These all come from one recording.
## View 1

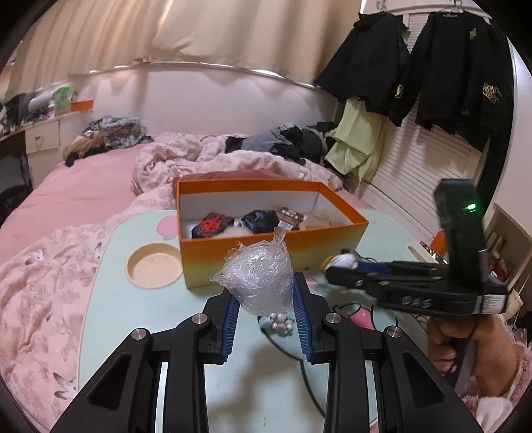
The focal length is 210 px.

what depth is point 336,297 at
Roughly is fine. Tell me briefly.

The distance from the camera to point 336,297 is 228mm.

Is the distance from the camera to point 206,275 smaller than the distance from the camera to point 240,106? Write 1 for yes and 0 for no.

1

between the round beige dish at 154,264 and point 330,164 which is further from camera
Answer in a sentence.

Ranking the round beige dish at 154,264 and point 330,164 by depth, the farther comes out as point 330,164.

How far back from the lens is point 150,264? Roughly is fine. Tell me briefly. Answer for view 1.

Point 150,264 appears at a camera distance of 226mm.

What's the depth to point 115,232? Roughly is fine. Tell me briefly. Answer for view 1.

In camera coordinates, point 115,232 has a depth of 246mm.

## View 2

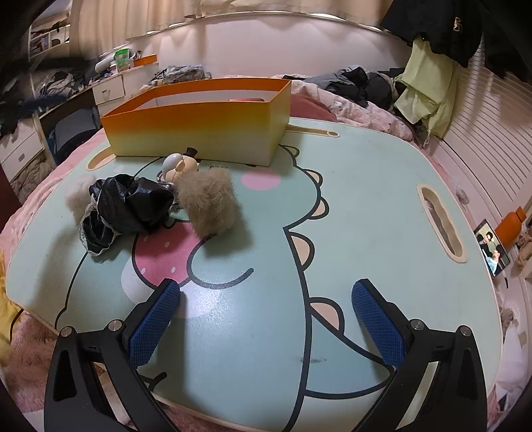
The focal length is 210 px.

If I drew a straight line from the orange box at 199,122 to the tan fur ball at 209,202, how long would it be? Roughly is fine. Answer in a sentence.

The 3D distance between the orange box at 199,122 and the tan fur ball at 209,202 comes to 104mm.

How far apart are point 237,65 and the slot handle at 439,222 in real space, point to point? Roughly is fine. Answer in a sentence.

The vector from point 237,65 to the slot handle at 439,222 has a length of 1474mm.

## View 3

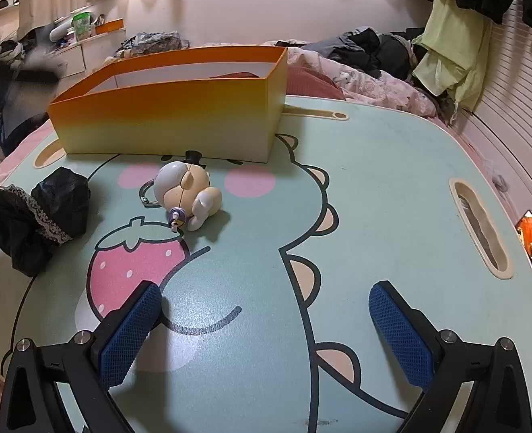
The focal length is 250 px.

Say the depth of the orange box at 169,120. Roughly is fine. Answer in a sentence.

Relative to the camera, the orange box at 169,120 sits at a depth of 165mm.

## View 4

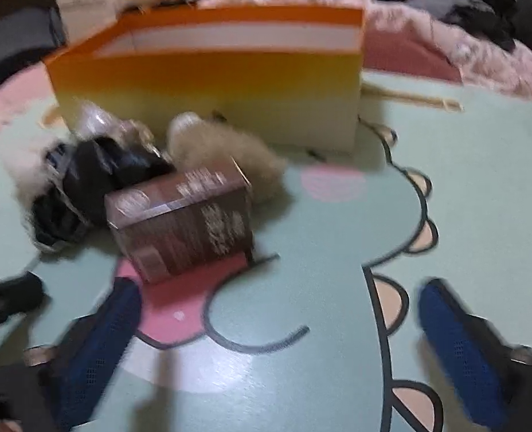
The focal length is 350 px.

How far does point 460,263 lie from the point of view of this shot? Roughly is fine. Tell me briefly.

Point 460,263 lies at roughly 135mm from the camera.

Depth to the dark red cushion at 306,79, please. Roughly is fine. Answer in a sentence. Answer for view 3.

The dark red cushion at 306,79 is at a depth of 338mm.

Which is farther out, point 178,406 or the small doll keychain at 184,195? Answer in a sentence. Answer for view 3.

Between the small doll keychain at 184,195 and point 178,406, the one that lies farther from the camera is the small doll keychain at 184,195.

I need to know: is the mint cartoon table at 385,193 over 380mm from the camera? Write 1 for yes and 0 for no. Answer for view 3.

0

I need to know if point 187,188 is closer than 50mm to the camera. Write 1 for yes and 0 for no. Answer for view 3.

0

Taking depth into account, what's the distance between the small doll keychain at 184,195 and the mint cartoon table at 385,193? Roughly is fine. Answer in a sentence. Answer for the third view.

The small doll keychain at 184,195 and the mint cartoon table at 385,193 sit about 130mm from each other.

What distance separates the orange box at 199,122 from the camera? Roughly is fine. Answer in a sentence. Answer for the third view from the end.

Along the camera's viewing axis, the orange box at 199,122 is 171mm out.

